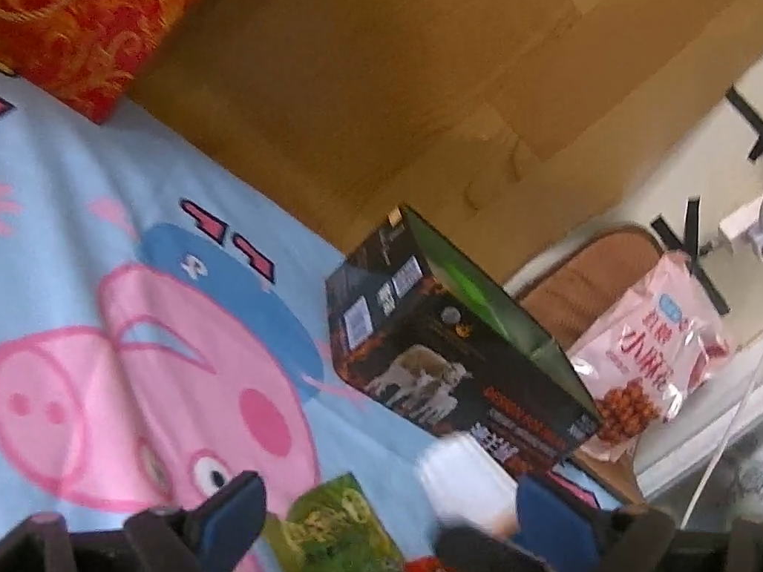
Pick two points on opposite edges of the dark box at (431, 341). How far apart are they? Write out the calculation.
Real span ≈ 21.3 cm
Edges: (344, 264), (560, 456)
Span in the image = √((560 - 344)² + (456 - 264)²) = 289 px
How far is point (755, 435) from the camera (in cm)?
71.5
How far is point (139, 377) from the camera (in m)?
0.205
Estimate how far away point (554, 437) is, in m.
0.390
